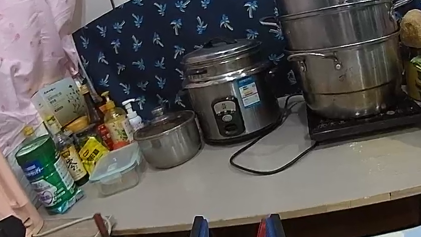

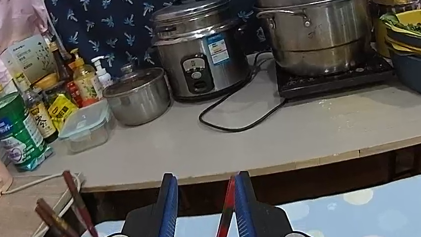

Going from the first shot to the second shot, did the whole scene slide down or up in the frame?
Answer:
Up.
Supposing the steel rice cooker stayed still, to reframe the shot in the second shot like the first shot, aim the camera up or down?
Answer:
Up.
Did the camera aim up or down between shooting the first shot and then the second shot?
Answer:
Down.
